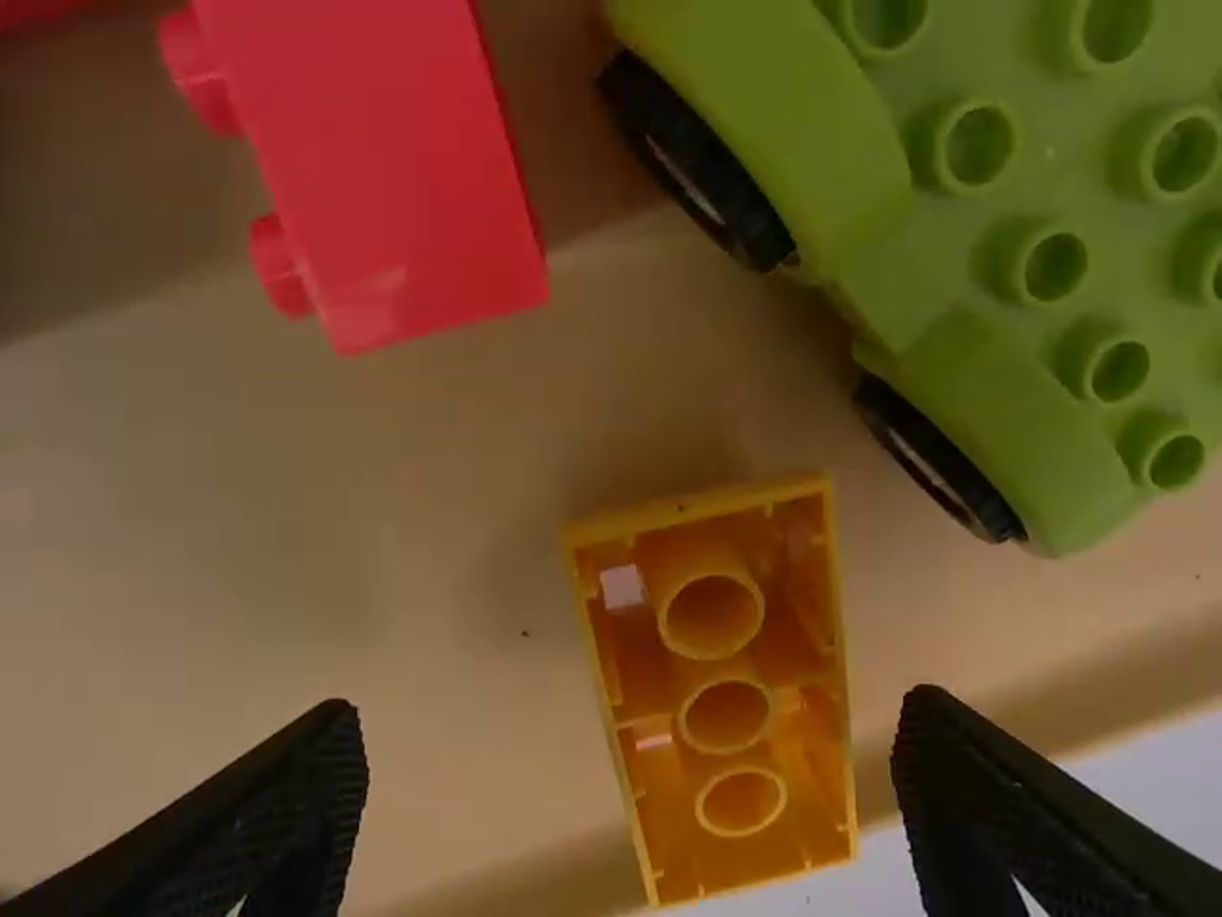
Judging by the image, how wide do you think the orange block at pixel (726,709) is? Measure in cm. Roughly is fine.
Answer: 3 cm
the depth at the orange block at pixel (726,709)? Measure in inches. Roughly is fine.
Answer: 4 in
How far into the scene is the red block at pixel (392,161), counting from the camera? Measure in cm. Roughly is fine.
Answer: 6 cm
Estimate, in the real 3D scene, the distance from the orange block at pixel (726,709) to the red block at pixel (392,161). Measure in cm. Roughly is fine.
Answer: 8 cm
